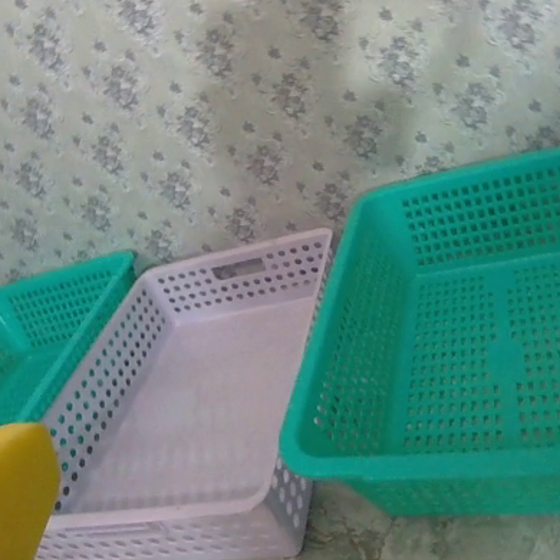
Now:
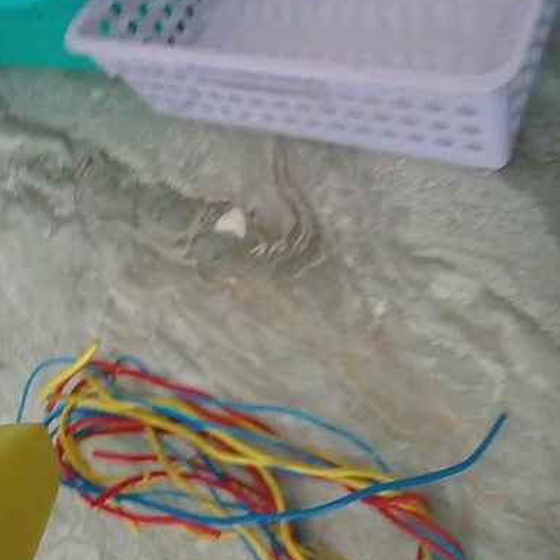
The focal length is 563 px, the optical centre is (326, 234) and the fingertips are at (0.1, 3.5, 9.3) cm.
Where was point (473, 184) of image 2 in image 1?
out of view
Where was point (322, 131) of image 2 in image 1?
[171, 555]
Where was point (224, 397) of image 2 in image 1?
out of view
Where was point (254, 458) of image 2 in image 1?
out of view
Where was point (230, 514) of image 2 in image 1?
out of view
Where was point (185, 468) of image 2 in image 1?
out of view
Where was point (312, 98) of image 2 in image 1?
[156, 533]
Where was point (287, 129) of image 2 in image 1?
[146, 559]
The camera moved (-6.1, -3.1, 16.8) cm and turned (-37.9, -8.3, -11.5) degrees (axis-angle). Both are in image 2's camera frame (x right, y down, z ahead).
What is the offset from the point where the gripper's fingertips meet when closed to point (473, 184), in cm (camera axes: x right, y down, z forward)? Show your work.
In image 1: out of view, so can't triangulate
Depth ≈ 28.8 cm
Right of the camera = (x - centre x) * depth / focal length = (473 - 326) * 28.8 / 563 = 7.5 cm
Down from the camera = (y - centre y) * depth / focal length = (184 - 234) * 28.8 / 563 = -2.6 cm
Offset = (right, down, depth) - fingertips = (7.5, -2.6, 28.8) - (0.1, 3.5, 9.3) = (7.4, -6.1, 19.5) cm
Is that point where the fingertips would close? no
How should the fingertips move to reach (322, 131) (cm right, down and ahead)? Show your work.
In image 1: (171, 555)
Lens distortion: small
Without the rotation = (171, 555) rotated by (37.9, 8.3, 11.5) degrees = (253, 128)
Disparity in x = 253 - 322 = -69 px
Pixels from centre = 253 - 326 = -73 px
Depth = (focal length * move right - pixels from centre * move ahead) / disparity = (563 * (-6.1) - (-73) * 16.8) / (-69) = (-3434.3 - (-1226.4)) / (-69) = -2207.9 / (-69) = 32.0 cm
Right of the camera = (x - centre x) * depth / focal length = (322 - 326) * 32.0 / 563 = -0.2 cm
Down from the camera = (y - centre y) * depth / focal length = (131 - 234) * 32.0 / 563 = -5.9 cm
Offset = (right, down, depth) - fingertips = (-0.2, -5.9, 32.0) - (0.1, 3.5, 9.3) = (-0.3, -9.4, 22.7) cm
Is that point where the fingertips would close? no
